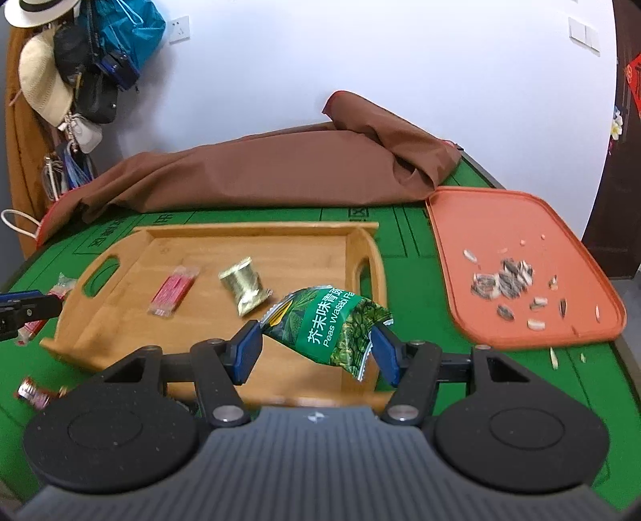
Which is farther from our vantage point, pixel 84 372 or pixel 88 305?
pixel 88 305

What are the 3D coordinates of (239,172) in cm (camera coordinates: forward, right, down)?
(50.9, -13.7, -14.8)

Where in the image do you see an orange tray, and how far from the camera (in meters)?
(460, 240), 0.389 meters

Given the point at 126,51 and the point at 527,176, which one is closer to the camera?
the point at 126,51

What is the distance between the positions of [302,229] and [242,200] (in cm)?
15.4

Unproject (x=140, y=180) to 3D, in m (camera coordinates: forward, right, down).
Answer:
(0.506, -0.347, -0.149)

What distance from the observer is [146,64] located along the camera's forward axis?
81.6 centimetres

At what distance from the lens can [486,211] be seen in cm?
44.8

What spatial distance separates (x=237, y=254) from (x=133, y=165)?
0.415 metres

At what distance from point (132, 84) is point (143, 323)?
0.803 metres

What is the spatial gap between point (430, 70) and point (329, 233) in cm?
76.1

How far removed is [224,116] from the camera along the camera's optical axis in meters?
0.936

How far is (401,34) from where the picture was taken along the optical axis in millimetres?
718

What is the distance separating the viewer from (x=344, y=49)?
2.532ft

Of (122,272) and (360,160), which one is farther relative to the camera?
(360,160)

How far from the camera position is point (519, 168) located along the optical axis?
2.980ft

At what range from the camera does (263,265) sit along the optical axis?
0.354 metres

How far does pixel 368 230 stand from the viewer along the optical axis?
387 millimetres

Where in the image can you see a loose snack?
(34, 391)
